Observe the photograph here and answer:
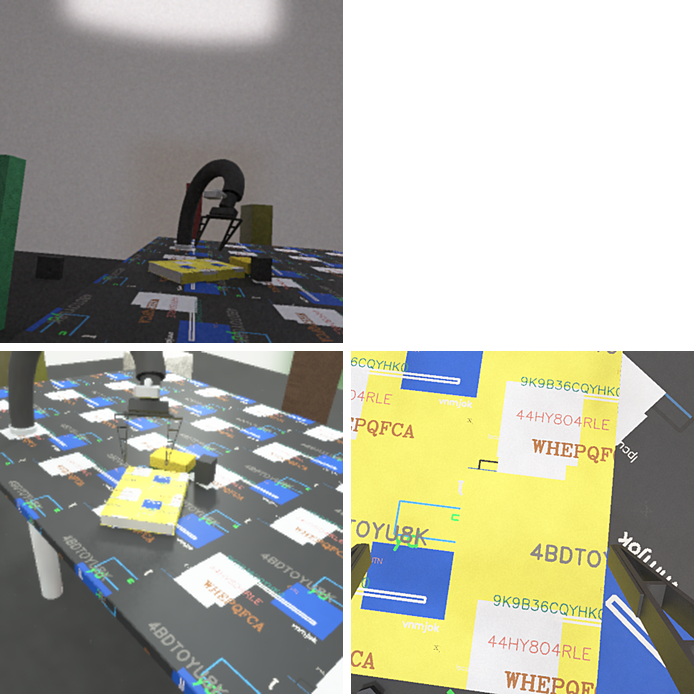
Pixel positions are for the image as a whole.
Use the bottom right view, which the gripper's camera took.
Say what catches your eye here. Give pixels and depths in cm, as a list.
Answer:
- book (466, 515): 20.7 cm

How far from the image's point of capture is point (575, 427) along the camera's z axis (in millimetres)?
221

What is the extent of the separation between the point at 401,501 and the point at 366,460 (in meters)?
0.031

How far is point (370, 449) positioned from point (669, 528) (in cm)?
18.4

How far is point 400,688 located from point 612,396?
0.208m

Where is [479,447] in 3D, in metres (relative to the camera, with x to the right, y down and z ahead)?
(-0.024, -0.042, 0.214)

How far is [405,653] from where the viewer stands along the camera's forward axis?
7.58 inches

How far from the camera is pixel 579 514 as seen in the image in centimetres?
21.2

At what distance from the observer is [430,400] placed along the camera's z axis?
0.217 meters

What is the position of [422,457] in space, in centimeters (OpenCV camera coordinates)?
(-5.6, -3.6, 21.1)

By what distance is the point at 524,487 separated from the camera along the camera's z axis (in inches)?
8.36

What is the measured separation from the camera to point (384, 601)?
19.6 cm

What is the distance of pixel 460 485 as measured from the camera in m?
0.210

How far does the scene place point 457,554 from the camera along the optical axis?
0.666 ft

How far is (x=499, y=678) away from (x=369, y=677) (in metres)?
0.080
